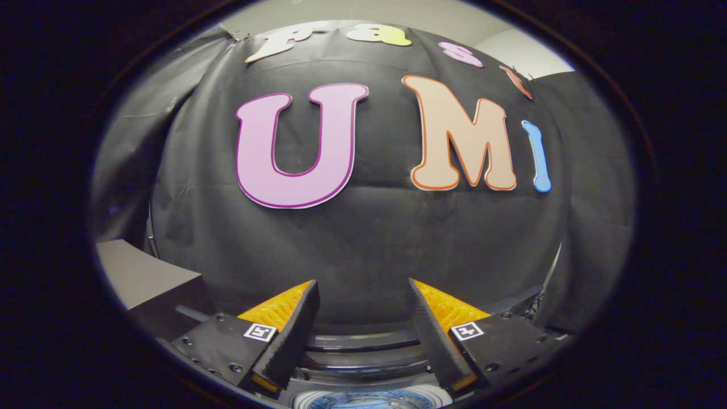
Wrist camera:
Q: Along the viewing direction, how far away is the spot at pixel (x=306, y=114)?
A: approx. 29.1 cm
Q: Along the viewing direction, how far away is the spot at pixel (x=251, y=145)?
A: approx. 28.1 cm
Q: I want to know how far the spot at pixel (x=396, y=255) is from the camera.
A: approx. 30.7 cm
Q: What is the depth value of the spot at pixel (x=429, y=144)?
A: approx. 30.4 cm
